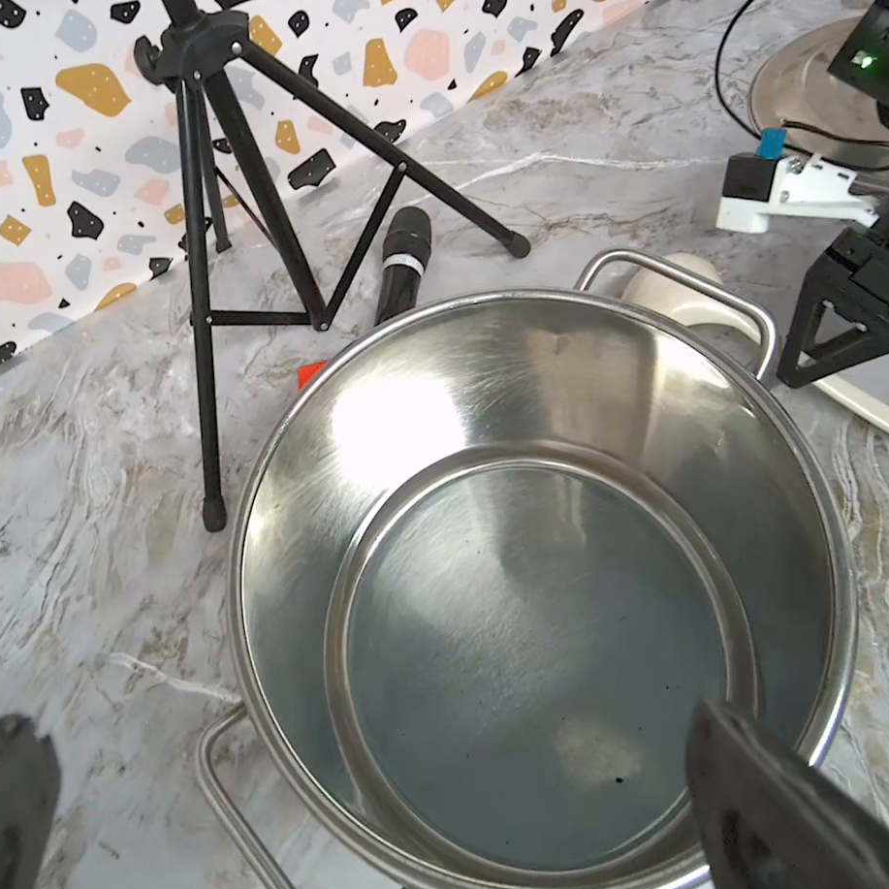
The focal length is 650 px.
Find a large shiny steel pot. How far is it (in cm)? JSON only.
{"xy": [540, 545], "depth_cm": 45.0}
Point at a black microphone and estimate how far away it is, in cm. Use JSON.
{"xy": [411, 234], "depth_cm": 59.5}
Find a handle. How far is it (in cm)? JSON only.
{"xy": [281, 888], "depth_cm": 23.1}
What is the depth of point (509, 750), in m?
0.388
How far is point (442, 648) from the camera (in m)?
0.428
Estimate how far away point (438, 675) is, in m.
0.419
